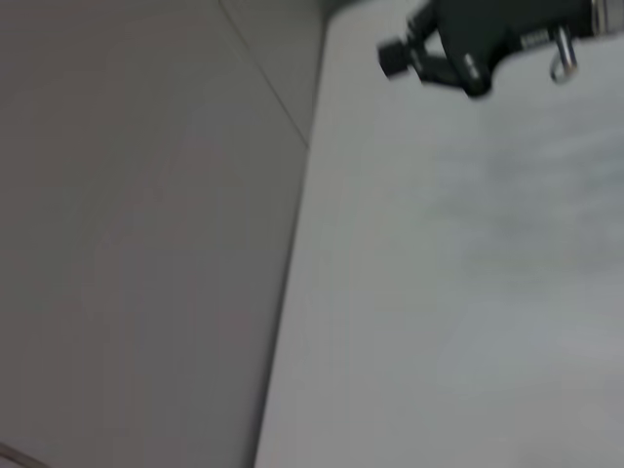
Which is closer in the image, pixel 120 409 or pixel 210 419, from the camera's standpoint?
pixel 120 409

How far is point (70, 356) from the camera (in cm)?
37.1

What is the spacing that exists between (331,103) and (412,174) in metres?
0.18

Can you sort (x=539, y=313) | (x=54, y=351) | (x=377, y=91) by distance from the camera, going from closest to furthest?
(x=54, y=351), (x=539, y=313), (x=377, y=91)

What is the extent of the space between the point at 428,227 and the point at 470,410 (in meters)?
0.17

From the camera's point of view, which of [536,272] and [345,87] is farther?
[345,87]

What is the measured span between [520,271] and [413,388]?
123 mm

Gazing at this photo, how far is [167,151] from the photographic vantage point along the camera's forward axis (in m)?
0.48

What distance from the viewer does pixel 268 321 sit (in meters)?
0.56

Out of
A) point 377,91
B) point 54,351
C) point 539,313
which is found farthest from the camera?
point 377,91

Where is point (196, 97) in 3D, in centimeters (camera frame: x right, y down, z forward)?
(-9.7, -12.4, 53.1)

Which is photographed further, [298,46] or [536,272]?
[298,46]

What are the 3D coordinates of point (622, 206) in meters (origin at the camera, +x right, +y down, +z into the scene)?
(0.243, -0.023, 0.460)

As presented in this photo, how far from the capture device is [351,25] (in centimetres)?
79.6

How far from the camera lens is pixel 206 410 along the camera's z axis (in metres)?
0.48

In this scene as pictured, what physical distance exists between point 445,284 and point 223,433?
218mm

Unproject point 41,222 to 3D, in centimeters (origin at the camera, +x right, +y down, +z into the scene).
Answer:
(-16.1, -0.8, 36.6)

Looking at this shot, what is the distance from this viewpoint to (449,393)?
1.421ft

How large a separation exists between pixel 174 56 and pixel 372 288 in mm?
263

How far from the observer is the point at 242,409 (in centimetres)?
50.9

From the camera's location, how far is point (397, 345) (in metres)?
0.48

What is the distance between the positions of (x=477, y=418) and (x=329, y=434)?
0.11 metres

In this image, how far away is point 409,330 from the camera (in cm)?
48.0
